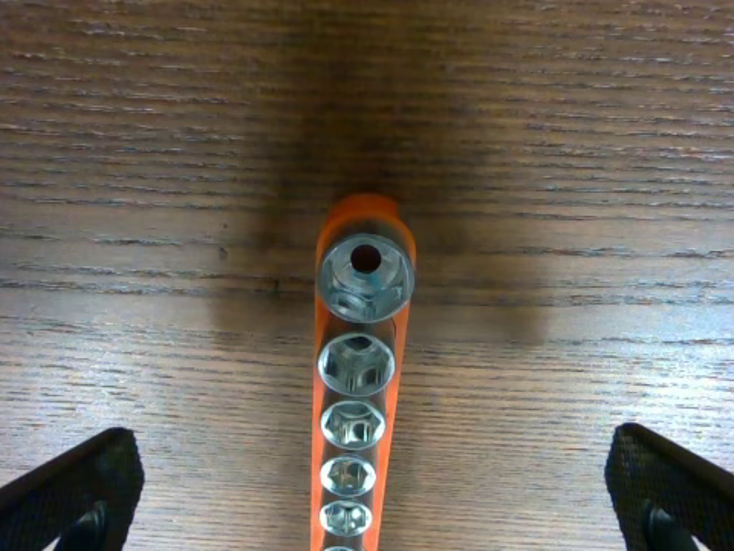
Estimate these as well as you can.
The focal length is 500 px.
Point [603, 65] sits 0.085 metres from the camera.
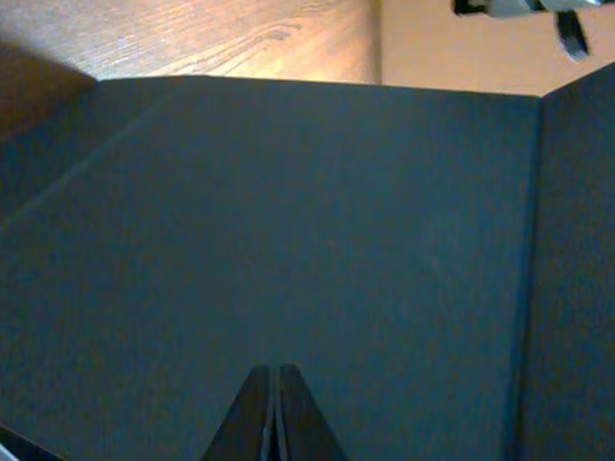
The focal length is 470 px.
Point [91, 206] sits 0.192 metres from the camera.
